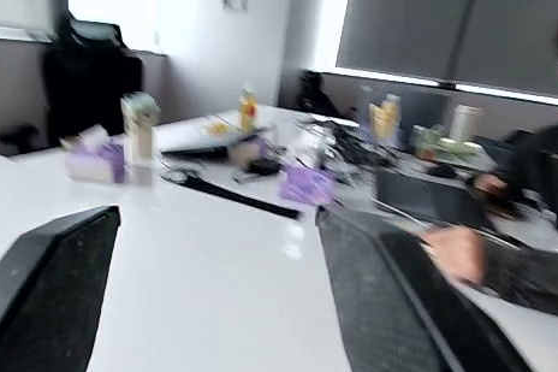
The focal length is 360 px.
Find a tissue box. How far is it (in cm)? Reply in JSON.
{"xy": [102, 164], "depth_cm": 73.6}
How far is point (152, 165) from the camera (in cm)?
87.3
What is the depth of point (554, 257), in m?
0.525
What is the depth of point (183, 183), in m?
0.795
